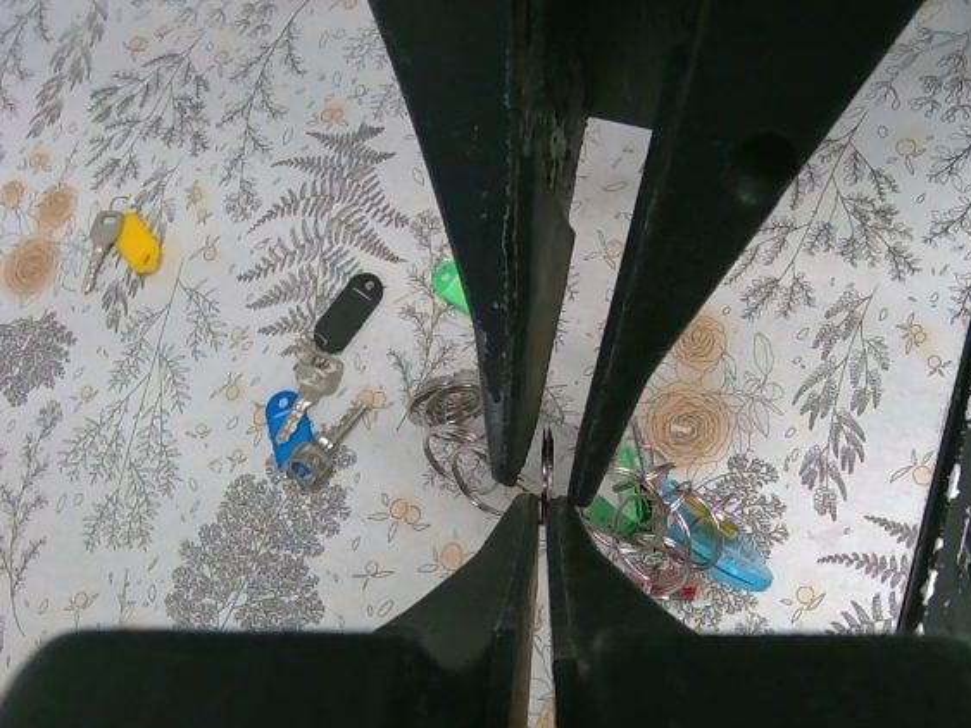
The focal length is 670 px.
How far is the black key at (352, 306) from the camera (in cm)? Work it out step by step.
True span: about 4.9 cm
Edge pixels: (320, 349), (376, 276)
Span in the image = sqrt((376 - 320)^2 + (349 - 276)^2) = 92 px
Distance = focal length * true span / span in the image = 670 * 4.9 / 92 = 35.7 cm
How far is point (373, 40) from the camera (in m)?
0.395
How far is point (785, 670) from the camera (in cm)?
3.3
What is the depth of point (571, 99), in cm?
10.3
